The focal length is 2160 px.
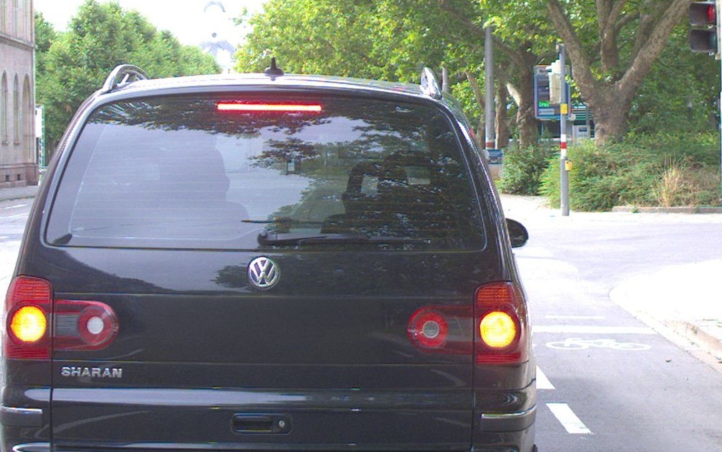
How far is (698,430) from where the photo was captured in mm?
11842

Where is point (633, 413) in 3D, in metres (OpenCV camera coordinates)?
(1.57, 1.07, 12.47)

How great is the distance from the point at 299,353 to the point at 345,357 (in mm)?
147

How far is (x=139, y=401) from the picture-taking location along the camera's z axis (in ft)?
21.2

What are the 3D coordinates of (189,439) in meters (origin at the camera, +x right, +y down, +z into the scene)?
(-0.51, 0.63, 6.42)

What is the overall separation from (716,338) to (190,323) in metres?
10.5

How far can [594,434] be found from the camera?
37.9 ft

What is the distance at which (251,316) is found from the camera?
6.48 m

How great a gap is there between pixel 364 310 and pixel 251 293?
0.34 meters

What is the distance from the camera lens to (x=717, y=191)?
43232 millimetres

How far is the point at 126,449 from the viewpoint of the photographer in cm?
643

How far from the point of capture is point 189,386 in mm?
6505

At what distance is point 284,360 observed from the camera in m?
6.45

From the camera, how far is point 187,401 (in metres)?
6.44

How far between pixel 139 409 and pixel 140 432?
0.08 m

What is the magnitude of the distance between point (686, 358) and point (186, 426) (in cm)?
950

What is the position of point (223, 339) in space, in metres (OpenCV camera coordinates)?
(-0.41, 0.34, 6.51)

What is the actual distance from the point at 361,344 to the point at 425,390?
0.77 ft
